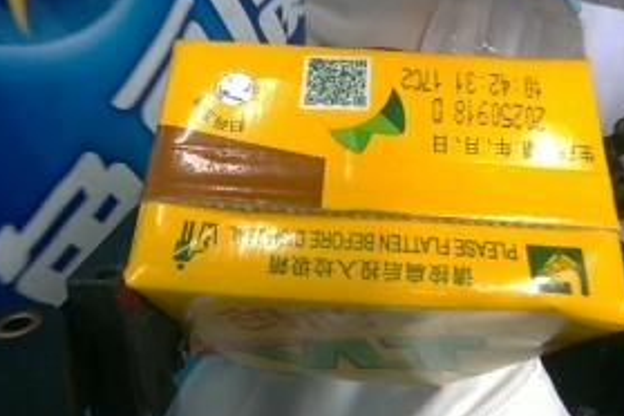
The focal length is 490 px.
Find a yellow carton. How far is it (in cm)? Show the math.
Location: (379, 240)
Edge pixels: (143, 202), (619, 227)
Size in the image = √((619 - 143)² + (227 - 202)²) = 477 px
Real size ≈ 6.9 cm
Distance from the camera = focal length × real size / size in the image = 490 × 6.9 / 477 = 7.1 cm
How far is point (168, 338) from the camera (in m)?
0.084
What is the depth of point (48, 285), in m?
0.098
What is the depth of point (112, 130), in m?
0.101
